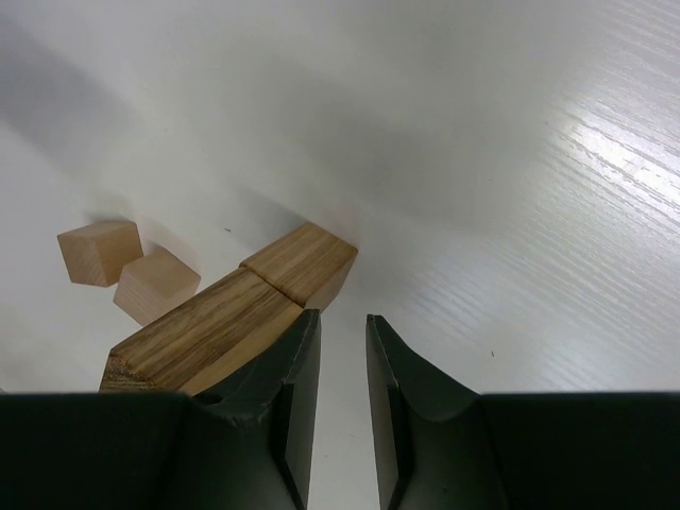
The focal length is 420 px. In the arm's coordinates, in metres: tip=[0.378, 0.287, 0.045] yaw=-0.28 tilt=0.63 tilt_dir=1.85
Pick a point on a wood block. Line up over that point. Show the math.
Wood block: at (98, 249)
Spot straight below the gripper: (385, 268)
Error right in the image ~ -0.156 m
Error up in the image ~ 0.002 m
Image right, in the arm's axes = (cos(yaw), sin(yaw)) = (cos(-0.28), sin(-0.28)) = (0.961, -0.276)
Image up, in the arm's axes = (-sin(yaw), cos(yaw)) = (0.276, 0.961)
Move = error right * image right + error up * image up = -0.156 * (0.961, -0.276) + 0.002 * (0.276, 0.961) = (-0.149, 0.045) m
New position = tip + move = (0.378, 0.287) + (-0.149, 0.045) = (0.229, 0.332) m
Length of the move = sqrt((-0.149)**2 + 0.045**2) = 0.156 m
Lined up already (within 0.02 m)? 0.156 >= 0.02, so no
